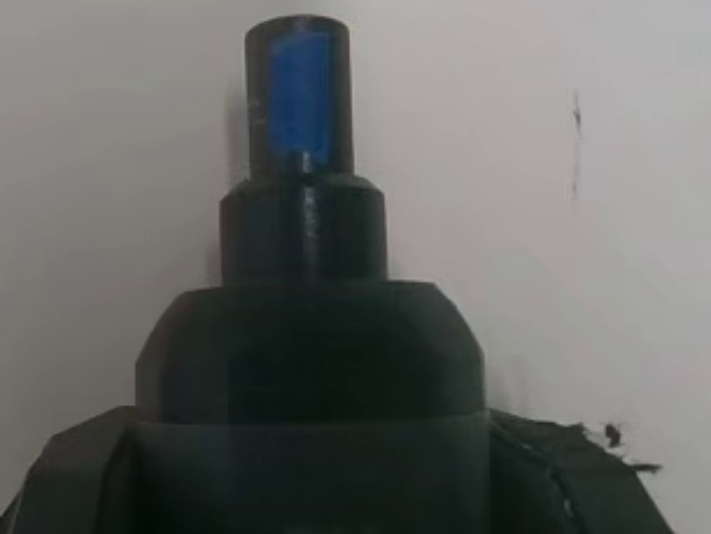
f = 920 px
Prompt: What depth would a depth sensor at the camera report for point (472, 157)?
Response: 0.11 m

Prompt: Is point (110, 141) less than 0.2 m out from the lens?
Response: yes

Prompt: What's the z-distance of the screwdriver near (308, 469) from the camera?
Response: 0.08 m

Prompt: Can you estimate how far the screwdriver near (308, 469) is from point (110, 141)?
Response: 0.05 m

